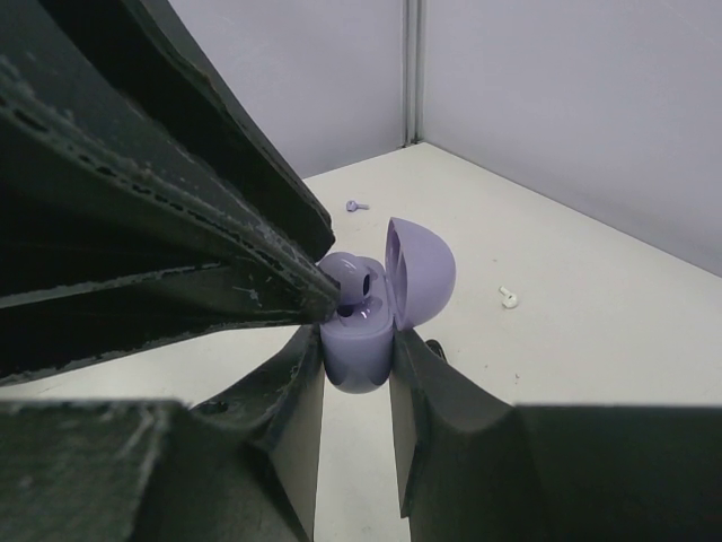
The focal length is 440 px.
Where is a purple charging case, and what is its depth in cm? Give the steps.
Position in the image: (407, 294)
Edges: (325, 356), (425, 229)
Size in pixels = √((425 − 325)² + (356 − 229)²) = 162 px
True size ≈ 4.5 cm
Distance = focal length × true size ÷ size in pixels = 440 × 4.5 ÷ 162 = 12.2 cm
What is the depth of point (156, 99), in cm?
8.6
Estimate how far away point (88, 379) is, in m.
0.411
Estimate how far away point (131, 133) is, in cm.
6.2
